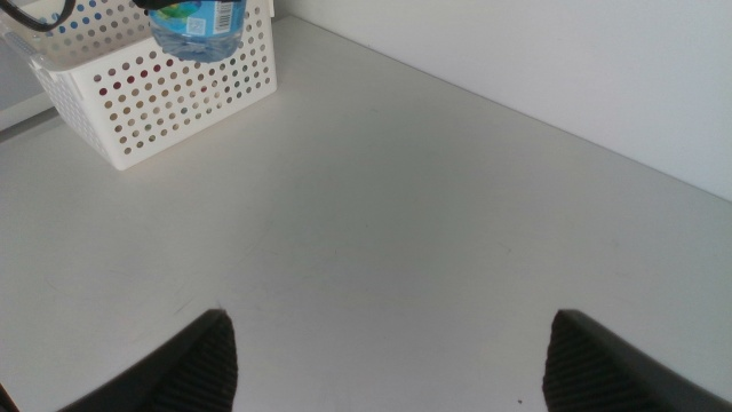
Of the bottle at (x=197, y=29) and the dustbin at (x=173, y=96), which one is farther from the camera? The dustbin
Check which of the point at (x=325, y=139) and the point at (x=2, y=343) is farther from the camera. The point at (x=325, y=139)
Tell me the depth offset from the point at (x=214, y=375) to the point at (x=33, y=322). Approx. 36.5 centimeters
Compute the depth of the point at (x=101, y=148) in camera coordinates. Approx. 58.7 centimeters
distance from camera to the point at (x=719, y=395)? Approx. 40.6 centimeters
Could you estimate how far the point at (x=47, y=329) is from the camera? Approx. 46.4 centimeters
